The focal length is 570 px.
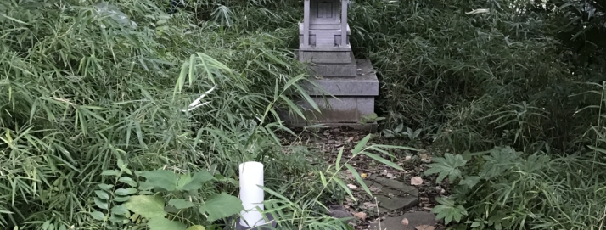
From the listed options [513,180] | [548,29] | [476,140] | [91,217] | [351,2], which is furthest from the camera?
[351,2]

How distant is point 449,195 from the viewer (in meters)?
3.17

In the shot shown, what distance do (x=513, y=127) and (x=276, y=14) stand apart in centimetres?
308

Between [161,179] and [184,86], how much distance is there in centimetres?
124

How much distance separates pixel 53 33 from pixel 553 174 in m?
2.34

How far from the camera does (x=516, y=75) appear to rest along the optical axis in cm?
401

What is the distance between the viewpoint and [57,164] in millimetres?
2162

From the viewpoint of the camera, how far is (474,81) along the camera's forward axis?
14.2ft

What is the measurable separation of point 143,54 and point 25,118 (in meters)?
0.91

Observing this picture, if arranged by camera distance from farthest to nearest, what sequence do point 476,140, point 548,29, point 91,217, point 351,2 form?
point 351,2
point 548,29
point 476,140
point 91,217

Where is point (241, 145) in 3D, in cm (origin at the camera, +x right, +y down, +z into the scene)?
(-29, 14, 267)

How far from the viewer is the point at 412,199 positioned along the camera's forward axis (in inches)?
124

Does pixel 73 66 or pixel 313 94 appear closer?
pixel 73 66

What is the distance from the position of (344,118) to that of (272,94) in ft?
2.19

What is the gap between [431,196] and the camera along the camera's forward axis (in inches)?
126

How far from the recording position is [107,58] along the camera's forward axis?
8.98 feet

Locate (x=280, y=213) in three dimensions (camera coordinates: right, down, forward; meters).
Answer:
(-0.08, 0.36, 2.11)

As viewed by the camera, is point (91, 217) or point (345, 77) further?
point (345, 77)

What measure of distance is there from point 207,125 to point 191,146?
1.52ft

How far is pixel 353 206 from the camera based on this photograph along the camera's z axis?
3.03 m

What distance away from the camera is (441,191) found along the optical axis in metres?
3.26

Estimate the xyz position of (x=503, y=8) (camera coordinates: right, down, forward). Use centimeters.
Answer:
(209, -110, 587)
